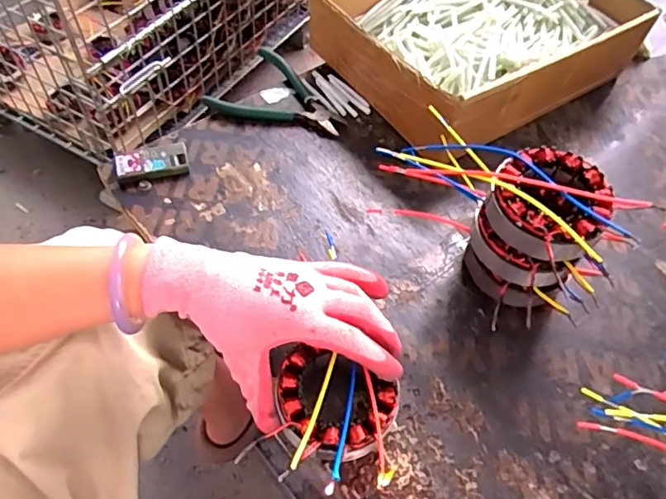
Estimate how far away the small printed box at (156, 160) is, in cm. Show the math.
Edges: (115, 169), (187, 156)
Real size ≈ 7.2 cm
Size in the image = √((187 - 115)² + (169 - 156)²) = 73 px
Focal length ≈ 540 px
Distance from the camera = focal length × real size / size in the image = 540 × 7.2 / 73 = 53.3 cm
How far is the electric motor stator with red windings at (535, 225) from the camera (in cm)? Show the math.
Edges: (484, 204), (611, 204)
Real size ≈ 9.5 cm
Size in the image = 611 - 484 = 127 px
Distance from the camera = focal length × real size / size in the image = 540 × 9.5 / 127 = 40.4 cm
